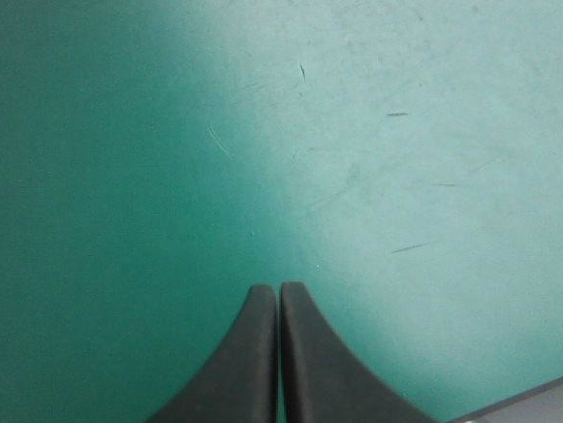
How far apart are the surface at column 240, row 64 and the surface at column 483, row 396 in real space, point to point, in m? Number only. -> 0.174
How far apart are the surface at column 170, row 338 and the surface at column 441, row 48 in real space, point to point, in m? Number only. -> 0.175
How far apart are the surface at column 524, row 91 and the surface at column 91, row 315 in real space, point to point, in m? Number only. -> 0.212
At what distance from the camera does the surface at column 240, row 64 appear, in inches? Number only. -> 9.0
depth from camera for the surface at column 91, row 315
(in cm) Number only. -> 21.2
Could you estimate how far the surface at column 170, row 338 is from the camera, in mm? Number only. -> 206
